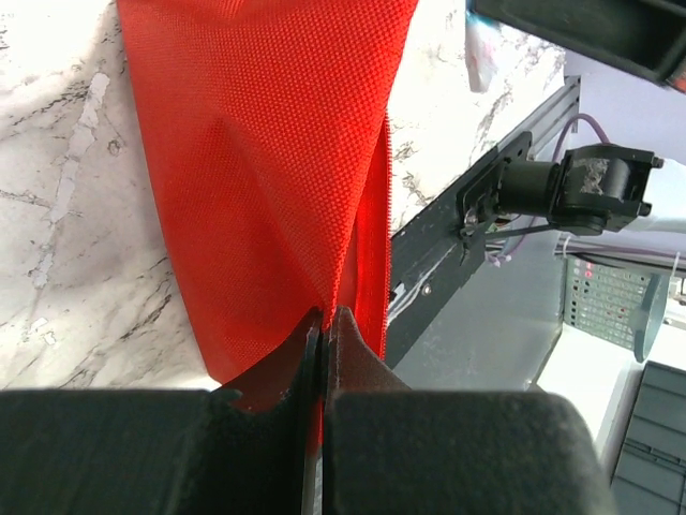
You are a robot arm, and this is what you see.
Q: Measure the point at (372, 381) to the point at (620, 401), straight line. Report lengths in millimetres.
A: 2726 millimetres
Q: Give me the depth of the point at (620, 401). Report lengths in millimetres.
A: 2254 millimetres
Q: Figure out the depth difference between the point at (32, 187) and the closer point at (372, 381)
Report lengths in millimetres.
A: 80 millimetres
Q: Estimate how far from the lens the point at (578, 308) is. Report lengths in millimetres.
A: 941 millimetres
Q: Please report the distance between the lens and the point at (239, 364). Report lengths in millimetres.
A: 182 millimetres
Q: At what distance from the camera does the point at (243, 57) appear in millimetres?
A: 121 millimetres
